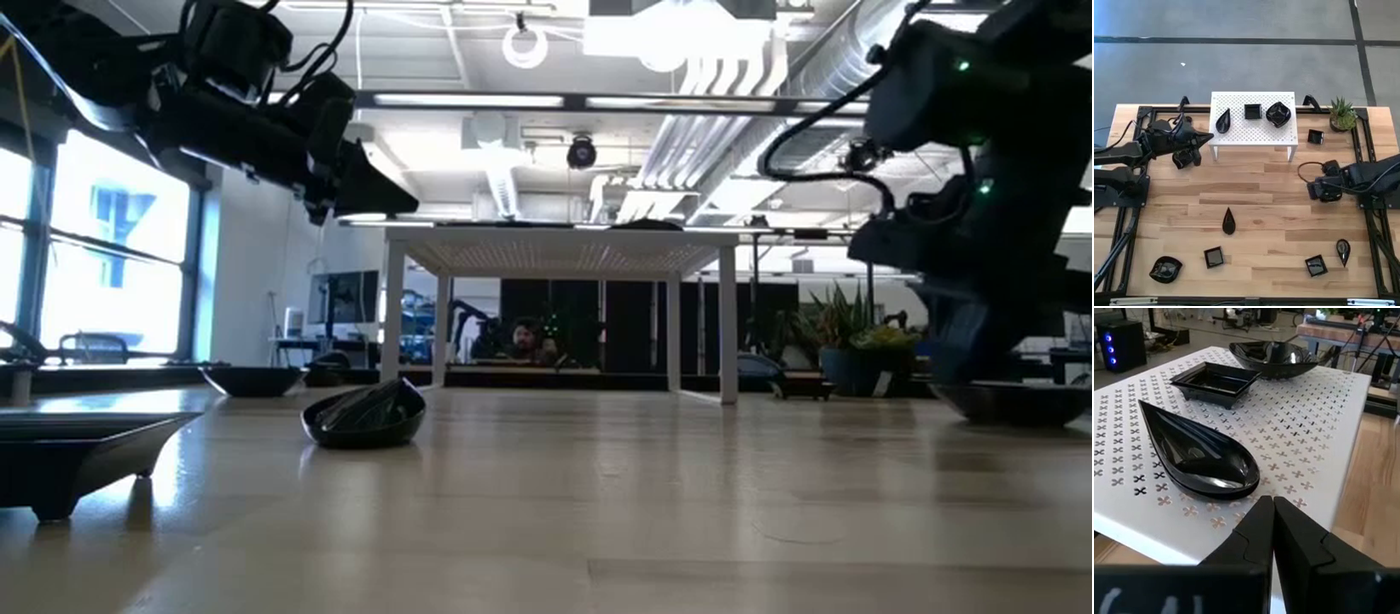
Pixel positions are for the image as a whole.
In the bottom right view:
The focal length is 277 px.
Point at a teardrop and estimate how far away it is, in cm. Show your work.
Location: (1200, 460)
Edge pixels: (1150, 439), (1258, 482)
Apparent size = √((1258 - 1150)² + (482 - 439)²) = 116 px
Actual size ≈ 6.6 cm
Distance = focal length · actual size / apparent size = 277 · 6.6 / 116 = 15.8 cm
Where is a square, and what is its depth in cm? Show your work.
Location: (1215, 380)
Edge pixels: (1174, 376), (1246, 390)
Apparent size = √((1246 - 1174)² + (390 - 376)²) = 73 px
Actual size ≈ 6.8 cm
Distance = focal length · actual size / apparent size = 277 · 6.8 / 73 = 25.8 cm
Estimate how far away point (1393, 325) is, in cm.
143.8
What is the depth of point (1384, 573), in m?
0.036
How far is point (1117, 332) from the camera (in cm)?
289.7
